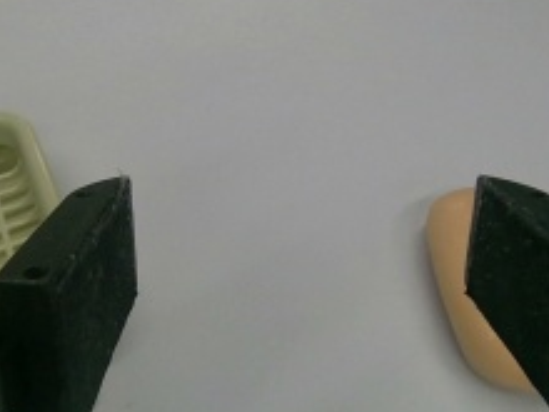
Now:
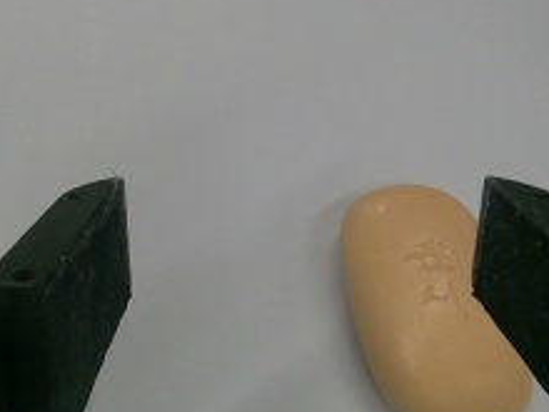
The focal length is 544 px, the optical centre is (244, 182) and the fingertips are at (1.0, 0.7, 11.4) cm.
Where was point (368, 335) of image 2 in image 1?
[453, 307]
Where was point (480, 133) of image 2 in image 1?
[543, 152]
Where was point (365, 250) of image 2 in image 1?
[446, 240]
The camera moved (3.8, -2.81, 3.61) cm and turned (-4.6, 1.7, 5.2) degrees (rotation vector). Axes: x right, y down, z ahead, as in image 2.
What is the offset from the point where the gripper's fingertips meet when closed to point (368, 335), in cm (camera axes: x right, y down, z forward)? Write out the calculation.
Same point in image 1: (453, 307)
Lens distortion: small
With the camera's turn undone = (453, 307) rotated by (4.6, -1.7, -5.2) degrees = (440, 243)
Disparity in y = 243 − 335 = -92 px
Pixels from centre = 243 − 182 = 61 px
Depth = (focal length × move down − pixels from centre × move ahead) / disparity = (544 × (-2.81) − 61 × 3.61) / (-92) = (-1528.64 − 220.21) / (-92) = -1748.85 / (-92) = 19.0 cm
Right of the camera = (x − centre x) × depth / focal length = (368 − 244) × 19.0 / 544 = 4.3 cm
Down from the camera = (y − centre y) × depth / focal length = (335 − 182) × 19.0 / 544 = 5.3 cm
From the fingertips = (right, down, depth) − fingertips = (4.3, 5.3, 19.0) − (1.0, 0.7, 11.4) = (3.3, 4.6, 7.6) cm
If I closed now, would that point be between the fingertips? no
